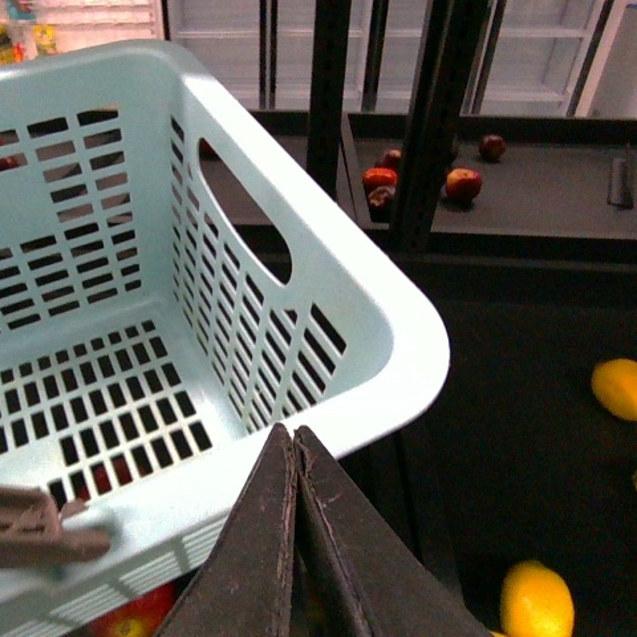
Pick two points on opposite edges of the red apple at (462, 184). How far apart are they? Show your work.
Actual size ≈ 7.9 cm
Opposite edges: (456, 202), (469, 168)
Size in the image = √((469 − 456)² + (202 − 168)²) = 36 px
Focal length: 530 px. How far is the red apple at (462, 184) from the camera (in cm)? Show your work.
Distance from the camera = focal length × actual size / size in the image = 530 × 7.9 / 36 = 116.3 cm
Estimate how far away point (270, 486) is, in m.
0.08
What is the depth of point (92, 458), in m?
0.34
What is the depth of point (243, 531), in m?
0.07
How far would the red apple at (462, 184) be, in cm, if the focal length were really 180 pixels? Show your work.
Distance from the camera = focal length × actual size / size in the image = 180 × 7.9 / 36 = 39.5 cm
